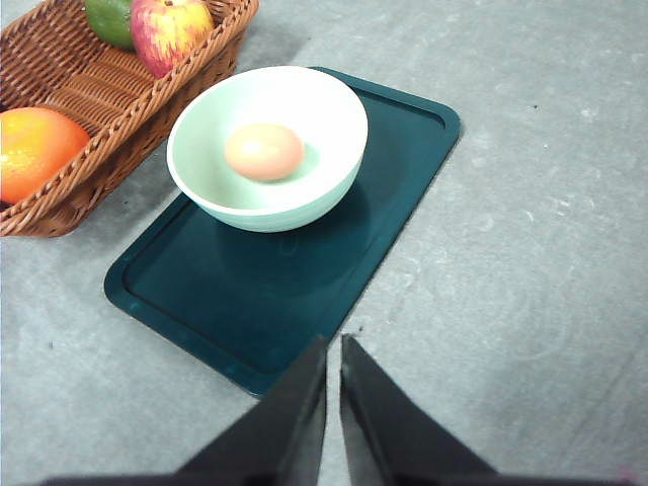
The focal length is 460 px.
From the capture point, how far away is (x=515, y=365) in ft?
0.883

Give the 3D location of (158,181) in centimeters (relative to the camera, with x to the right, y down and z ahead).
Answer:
(-14.0, -4.8, 36.9)

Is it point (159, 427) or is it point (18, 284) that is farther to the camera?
point (18, 284)

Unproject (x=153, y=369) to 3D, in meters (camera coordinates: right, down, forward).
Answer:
(-0.111, 0.079, 0.286)

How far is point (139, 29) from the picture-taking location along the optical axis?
14.38 inches

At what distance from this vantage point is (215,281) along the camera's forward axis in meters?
0.311

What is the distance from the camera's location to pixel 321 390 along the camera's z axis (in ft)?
0.318

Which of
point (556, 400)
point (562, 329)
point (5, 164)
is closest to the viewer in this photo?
point (556, 400)

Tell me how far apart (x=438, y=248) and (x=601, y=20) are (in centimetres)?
29.8

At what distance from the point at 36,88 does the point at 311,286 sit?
1.079 feet

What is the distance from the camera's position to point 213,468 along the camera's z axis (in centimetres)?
6.8

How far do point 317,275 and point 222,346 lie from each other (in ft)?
0.248

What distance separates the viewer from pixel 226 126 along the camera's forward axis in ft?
1.100

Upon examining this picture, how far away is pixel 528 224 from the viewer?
0.318 meters

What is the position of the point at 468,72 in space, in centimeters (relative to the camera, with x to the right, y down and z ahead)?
(12.0, -15.0, 40.6)

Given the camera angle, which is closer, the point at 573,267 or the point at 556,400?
the point at 556,400

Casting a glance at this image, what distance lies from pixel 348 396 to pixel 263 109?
28.3cm

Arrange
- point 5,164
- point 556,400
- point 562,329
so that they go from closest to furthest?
point 556,400 < point 562,329 < point 5,164

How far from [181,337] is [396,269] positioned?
0.145 m

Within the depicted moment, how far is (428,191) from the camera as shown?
341 mm

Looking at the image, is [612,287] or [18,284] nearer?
[612,287]

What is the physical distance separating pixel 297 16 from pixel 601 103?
0.300 m

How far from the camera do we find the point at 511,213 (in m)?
0.325
